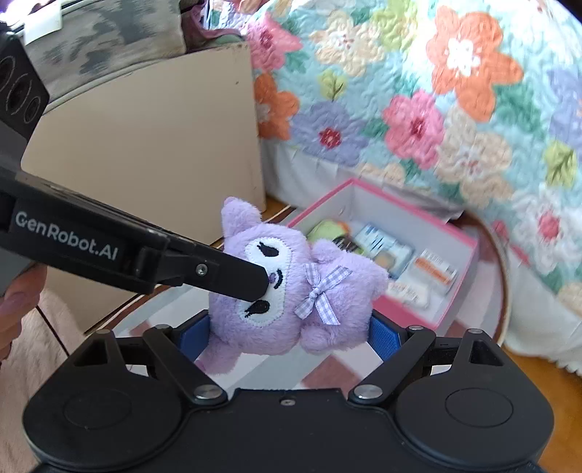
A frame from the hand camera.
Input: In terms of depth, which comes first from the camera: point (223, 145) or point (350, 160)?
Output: point (223, 145)
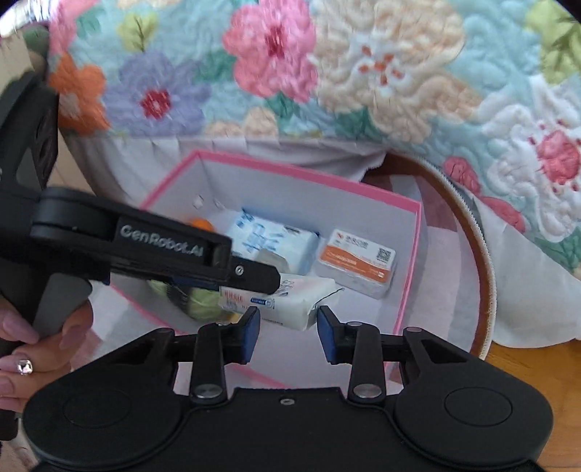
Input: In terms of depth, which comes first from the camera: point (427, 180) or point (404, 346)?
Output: point (404, 346)
